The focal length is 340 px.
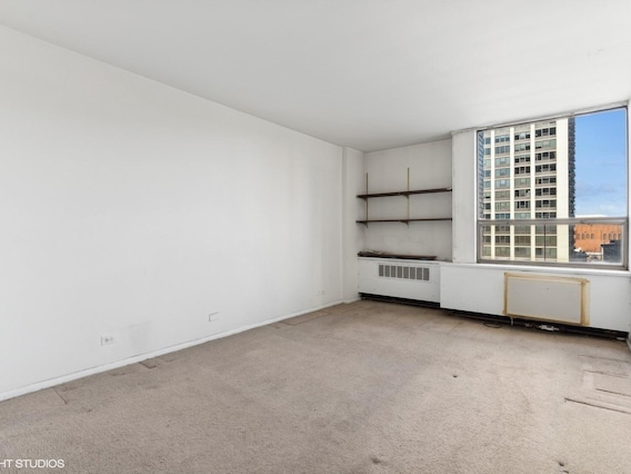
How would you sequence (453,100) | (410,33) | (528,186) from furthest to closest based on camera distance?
(528,186), (453,100), (410,33)

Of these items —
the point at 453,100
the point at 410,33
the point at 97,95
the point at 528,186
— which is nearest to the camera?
the point at 410,33

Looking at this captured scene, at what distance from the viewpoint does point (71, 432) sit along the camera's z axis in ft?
7.16

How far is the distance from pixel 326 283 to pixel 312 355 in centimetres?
230

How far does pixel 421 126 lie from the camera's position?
4.82 m

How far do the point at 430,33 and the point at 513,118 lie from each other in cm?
259

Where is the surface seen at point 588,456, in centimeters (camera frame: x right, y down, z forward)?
(152, 122, 183)

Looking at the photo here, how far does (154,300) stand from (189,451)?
185 centimetres

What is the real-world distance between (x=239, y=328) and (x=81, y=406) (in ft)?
6.33

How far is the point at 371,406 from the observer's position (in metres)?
2.43

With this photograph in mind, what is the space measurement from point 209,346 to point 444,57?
3674 millimetres

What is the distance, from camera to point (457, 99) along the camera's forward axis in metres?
3.84

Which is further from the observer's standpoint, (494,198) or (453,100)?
(494,198)

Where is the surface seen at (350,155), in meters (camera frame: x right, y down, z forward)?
(0.64, -1.48, 6.15)

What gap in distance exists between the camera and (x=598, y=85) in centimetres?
338

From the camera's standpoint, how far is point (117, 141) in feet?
10.6

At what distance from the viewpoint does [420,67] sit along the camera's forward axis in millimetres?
3097

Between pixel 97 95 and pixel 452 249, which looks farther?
pixel 452 249

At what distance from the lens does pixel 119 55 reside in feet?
9.86

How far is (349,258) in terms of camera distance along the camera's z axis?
241 inches

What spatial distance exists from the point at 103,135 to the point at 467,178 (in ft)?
15.0

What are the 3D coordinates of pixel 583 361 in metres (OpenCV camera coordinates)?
(2.60, 1.20, 3.20)

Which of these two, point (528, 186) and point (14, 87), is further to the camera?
point (528, 186)
